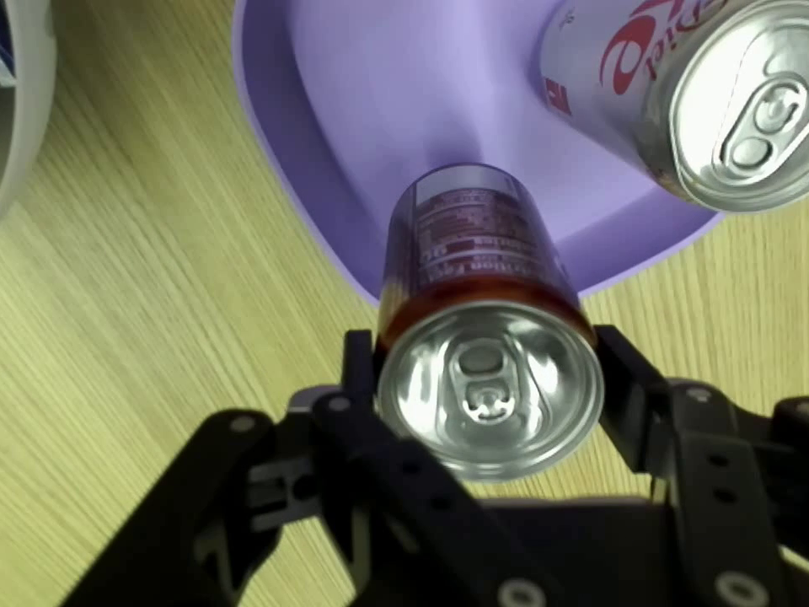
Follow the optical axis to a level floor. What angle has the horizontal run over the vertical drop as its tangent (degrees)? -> 30 deg.
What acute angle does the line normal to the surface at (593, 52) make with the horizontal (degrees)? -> 1 deg.
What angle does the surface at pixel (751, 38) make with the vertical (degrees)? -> 87 deg.
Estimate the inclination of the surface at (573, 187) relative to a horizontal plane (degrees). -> 0 deg.
